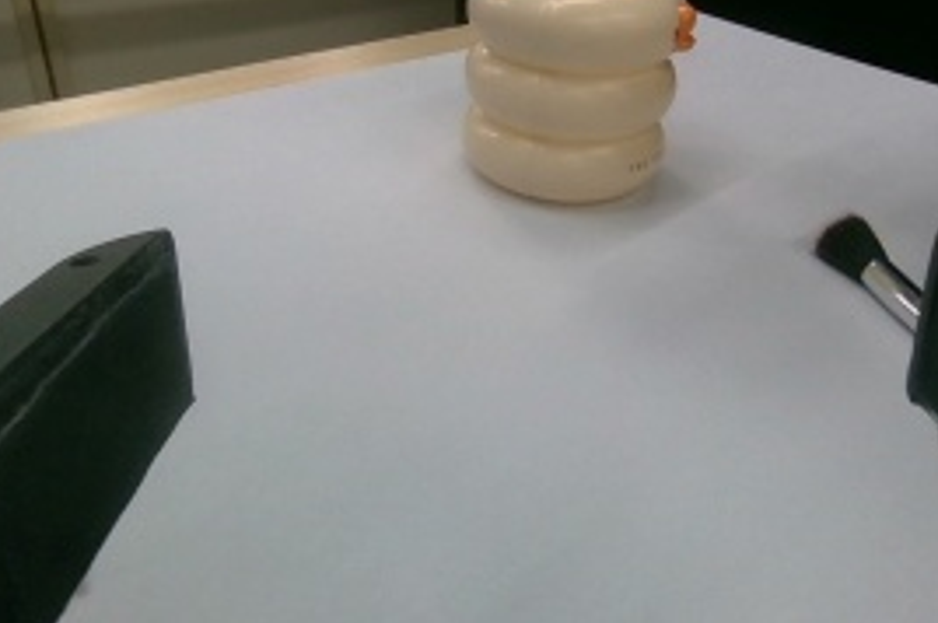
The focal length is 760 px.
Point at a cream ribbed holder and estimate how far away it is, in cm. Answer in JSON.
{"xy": [586, 22], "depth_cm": 31.7}
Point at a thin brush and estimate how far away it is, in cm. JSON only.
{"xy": [848, 250], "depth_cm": 32.1}
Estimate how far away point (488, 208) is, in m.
0.36
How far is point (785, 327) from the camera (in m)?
0.29
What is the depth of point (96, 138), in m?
0.40
